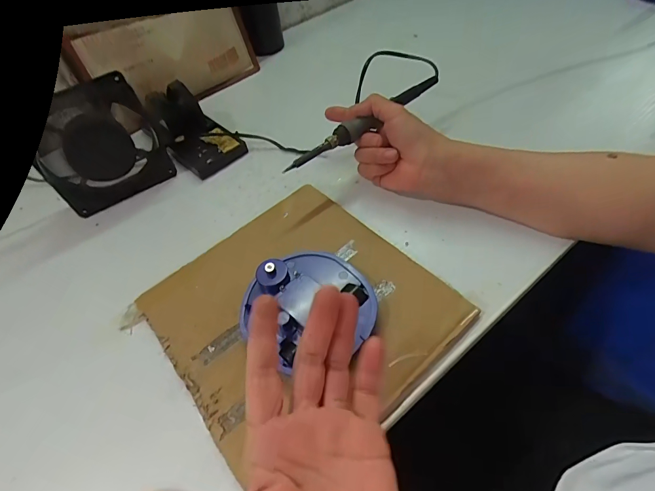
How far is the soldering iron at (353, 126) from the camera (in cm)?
39.4
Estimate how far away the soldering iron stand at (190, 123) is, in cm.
45.6
